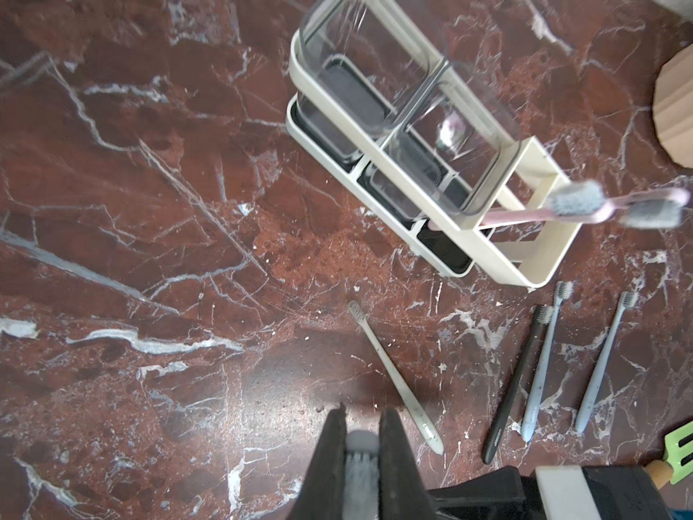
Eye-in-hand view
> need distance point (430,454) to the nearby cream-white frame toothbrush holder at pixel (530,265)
About 21.9 centimetres.
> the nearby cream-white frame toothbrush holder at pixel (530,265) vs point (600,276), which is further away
Point (600,276).
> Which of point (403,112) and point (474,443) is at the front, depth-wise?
Point (403,112).
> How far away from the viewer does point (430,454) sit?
About 31.1 centimetres.
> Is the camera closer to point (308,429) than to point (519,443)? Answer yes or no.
Yes.
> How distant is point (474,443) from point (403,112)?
About 33.5 centimetres.
